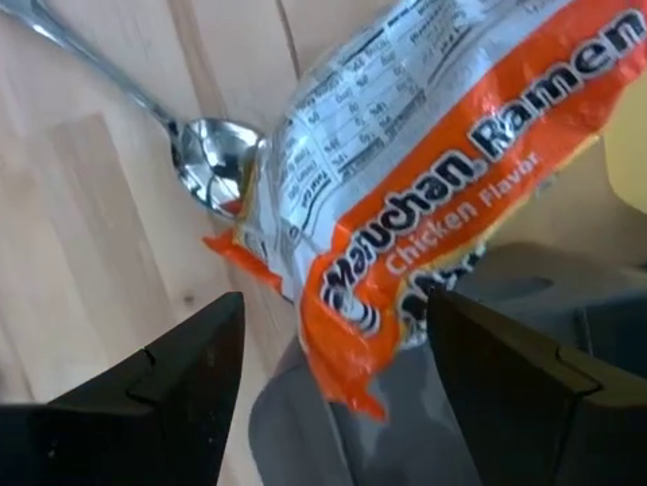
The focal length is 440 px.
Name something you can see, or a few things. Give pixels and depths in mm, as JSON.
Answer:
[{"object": "ramen packet", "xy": [454, 176], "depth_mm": 104}, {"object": "spoon", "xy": [205, 154], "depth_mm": 188}]

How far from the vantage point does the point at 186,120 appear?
18.9cm

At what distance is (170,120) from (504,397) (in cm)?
16.9

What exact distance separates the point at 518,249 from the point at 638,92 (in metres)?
0.07

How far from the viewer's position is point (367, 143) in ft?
0.36

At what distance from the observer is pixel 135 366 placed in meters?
0.07

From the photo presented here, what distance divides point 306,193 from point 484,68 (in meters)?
0.05

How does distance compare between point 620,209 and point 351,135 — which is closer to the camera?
point 351,135

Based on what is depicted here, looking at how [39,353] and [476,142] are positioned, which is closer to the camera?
[476,142]

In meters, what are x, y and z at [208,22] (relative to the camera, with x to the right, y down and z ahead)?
(-0.048, -0.092, 0.180)

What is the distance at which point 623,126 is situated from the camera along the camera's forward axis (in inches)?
6.56

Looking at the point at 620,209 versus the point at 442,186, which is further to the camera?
the point at 620,209

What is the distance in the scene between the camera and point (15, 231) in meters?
0.21

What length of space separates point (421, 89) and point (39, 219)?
0.19 m

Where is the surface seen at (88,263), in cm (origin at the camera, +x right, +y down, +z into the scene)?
(-11.5, 1.0, 20.9)

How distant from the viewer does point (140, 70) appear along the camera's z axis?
0.19 meters

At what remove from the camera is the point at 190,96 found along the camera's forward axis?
187 mm

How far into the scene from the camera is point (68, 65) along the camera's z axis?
187 millimetres
